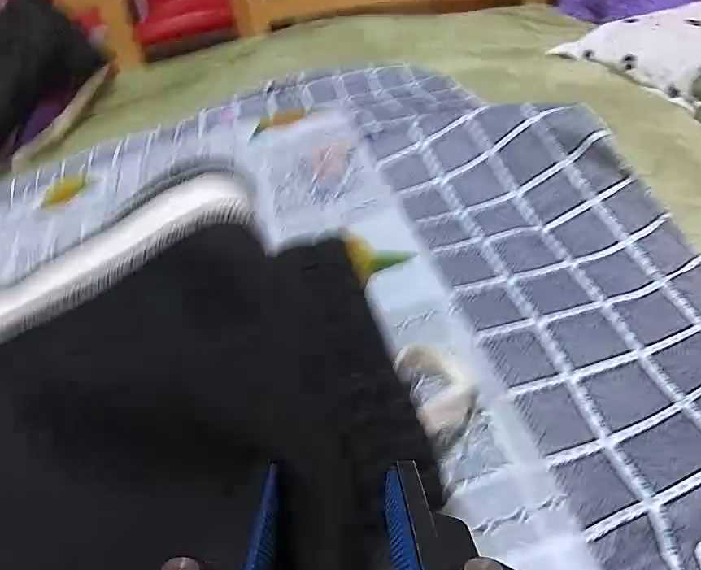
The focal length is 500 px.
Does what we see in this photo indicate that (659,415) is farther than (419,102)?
No

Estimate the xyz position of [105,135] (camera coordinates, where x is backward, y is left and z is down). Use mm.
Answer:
(-665, 359, -233)

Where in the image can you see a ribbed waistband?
[350,349]

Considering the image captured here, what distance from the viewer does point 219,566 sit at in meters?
0.07

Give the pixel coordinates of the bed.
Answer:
[611, 137]

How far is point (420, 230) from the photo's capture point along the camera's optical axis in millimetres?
325

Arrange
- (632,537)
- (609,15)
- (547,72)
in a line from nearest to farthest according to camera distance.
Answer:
1. (632,537)
2. (547,72)
3. (609,15)

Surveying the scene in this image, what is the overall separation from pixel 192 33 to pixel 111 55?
34.65 inches

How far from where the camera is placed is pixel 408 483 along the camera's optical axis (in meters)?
0.11

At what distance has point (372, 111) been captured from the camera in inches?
19.24

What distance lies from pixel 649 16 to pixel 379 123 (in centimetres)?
58.7

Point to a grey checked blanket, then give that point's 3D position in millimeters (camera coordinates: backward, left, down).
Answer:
[611, 381], at (-210, -122, 42)

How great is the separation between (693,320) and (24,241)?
1.751 ft

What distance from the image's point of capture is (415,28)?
889 millimetres

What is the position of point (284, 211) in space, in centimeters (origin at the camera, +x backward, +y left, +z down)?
(-36.8, 4.8, -5.5)

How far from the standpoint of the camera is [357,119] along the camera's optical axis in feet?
1.53

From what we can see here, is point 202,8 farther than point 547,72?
Yes

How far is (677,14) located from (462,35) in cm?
40.2

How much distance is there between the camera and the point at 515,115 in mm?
349

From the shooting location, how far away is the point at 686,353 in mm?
205
